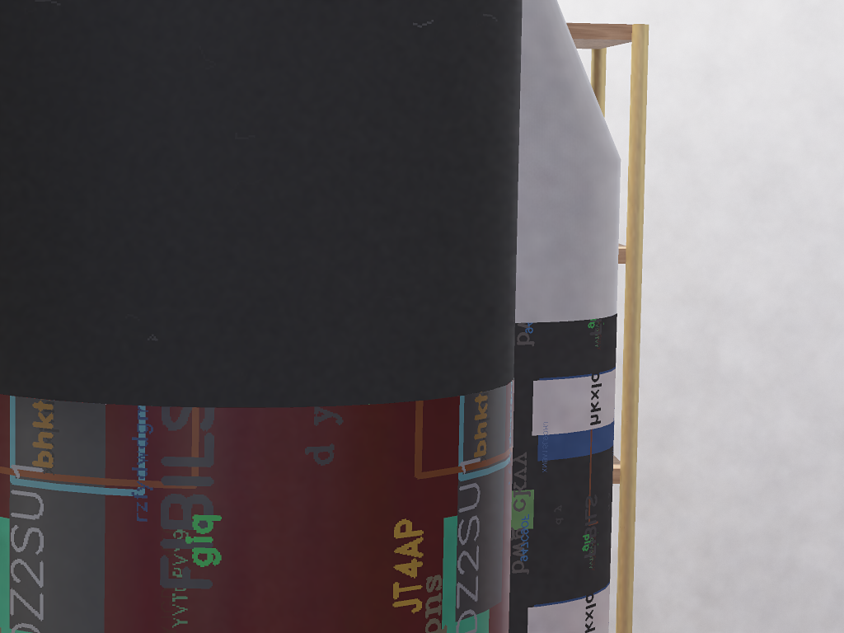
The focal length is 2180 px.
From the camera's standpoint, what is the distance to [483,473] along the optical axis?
314 mm

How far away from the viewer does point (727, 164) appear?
8.277ft

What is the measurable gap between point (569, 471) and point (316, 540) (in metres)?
0.203

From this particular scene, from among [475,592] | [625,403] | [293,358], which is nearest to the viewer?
[293,358]

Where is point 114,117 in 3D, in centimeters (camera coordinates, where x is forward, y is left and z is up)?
(28.7, 4.0, 2.6)

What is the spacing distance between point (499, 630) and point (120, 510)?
64 millimetres

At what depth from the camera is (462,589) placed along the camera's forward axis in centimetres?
31.1

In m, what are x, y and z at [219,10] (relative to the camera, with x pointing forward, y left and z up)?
(0.285, 0.026, 0.040)

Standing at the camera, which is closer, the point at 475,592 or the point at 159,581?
the point at 159,581

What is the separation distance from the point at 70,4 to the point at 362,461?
7.2cm

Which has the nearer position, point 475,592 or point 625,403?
point 475,592

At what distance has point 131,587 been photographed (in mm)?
292

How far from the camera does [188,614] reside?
29.2cm

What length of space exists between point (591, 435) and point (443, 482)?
0.195 meters

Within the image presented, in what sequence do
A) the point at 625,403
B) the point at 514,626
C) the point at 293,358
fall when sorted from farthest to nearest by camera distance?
the point at 625,403 → the point at 514,626 → the point at 293,358

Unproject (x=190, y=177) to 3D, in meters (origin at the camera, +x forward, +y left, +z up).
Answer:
(0.287, 0.030, 0.018)

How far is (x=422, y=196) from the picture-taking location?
0.978 ft

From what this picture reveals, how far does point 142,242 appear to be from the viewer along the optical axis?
288mm

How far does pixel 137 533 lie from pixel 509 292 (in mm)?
68

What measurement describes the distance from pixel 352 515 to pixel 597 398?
20.8cm

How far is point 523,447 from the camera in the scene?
0.484 meters

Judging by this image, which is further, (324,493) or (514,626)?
(514,626)

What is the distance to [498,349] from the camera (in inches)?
12.47
